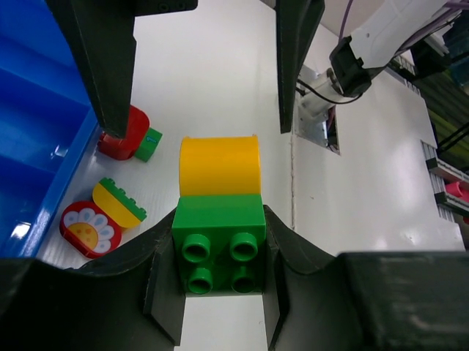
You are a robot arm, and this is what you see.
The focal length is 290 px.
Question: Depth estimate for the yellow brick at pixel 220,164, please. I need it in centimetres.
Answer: 11.5 cm.

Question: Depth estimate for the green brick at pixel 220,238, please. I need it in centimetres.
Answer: 10.4 cm.

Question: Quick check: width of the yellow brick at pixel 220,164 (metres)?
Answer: 0.032 m.

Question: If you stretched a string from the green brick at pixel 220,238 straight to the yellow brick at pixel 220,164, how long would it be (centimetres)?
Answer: 2.9 cm.

